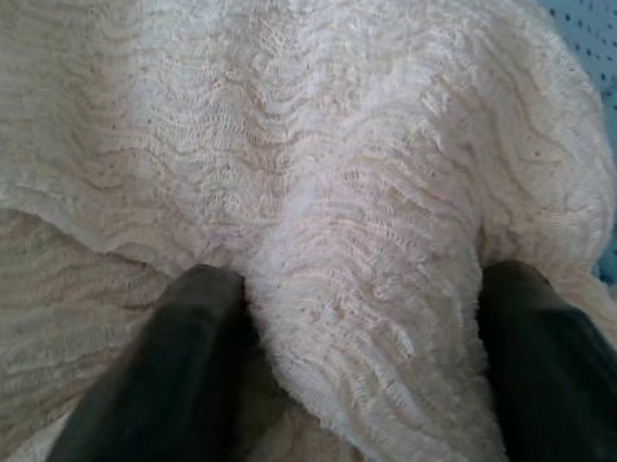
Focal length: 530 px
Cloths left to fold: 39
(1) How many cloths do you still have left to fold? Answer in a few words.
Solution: 39 cloths
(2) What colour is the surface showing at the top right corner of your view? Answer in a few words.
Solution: Blue with darker spots
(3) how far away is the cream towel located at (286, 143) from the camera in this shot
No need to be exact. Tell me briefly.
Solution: About 0.10 meters from the camera.
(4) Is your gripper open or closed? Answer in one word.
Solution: Open
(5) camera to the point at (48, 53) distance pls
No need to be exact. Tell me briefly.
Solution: About 0.10 meters from the camera.
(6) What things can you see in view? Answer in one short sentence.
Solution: I can see a textured, crinkled cloth, my two dark gripper fingers and a patterned surface in the corner.
